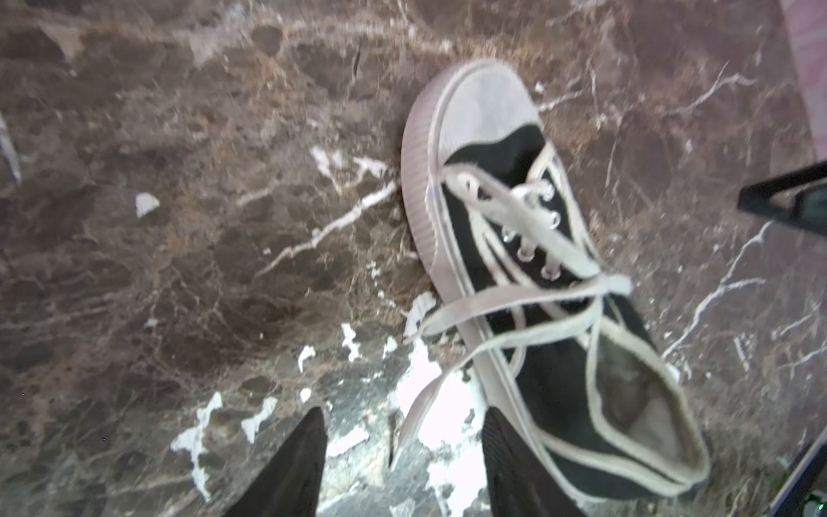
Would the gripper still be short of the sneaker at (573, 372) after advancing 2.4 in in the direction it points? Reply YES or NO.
NO
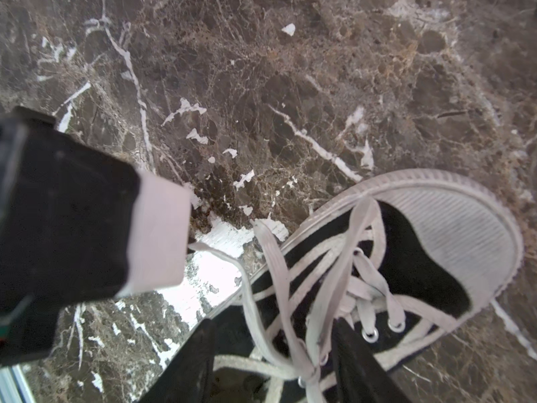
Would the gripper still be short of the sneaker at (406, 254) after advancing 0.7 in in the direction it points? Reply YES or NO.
YES
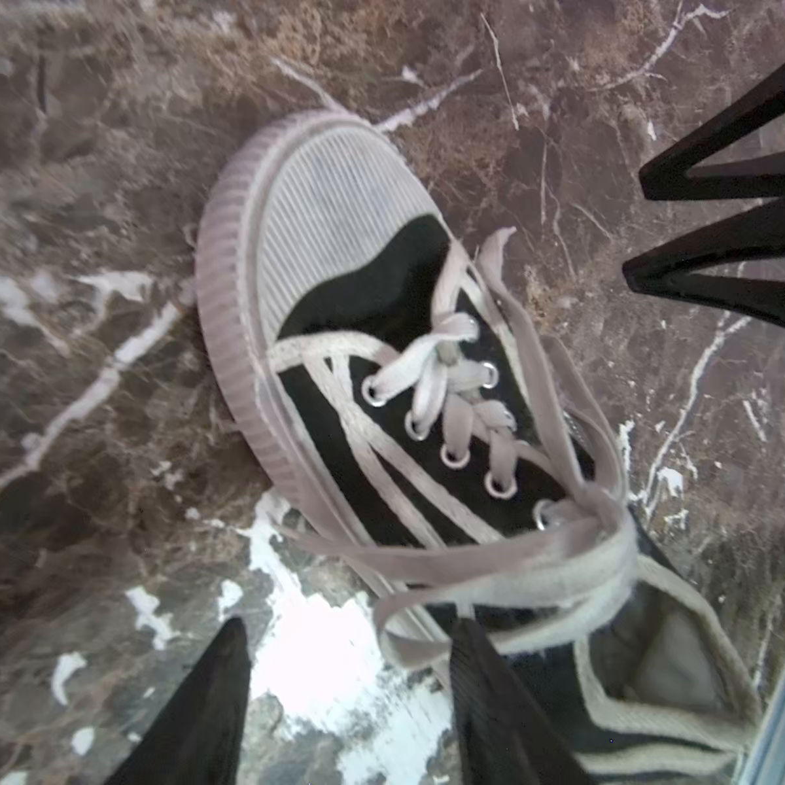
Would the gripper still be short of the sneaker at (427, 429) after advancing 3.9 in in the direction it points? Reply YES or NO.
NO
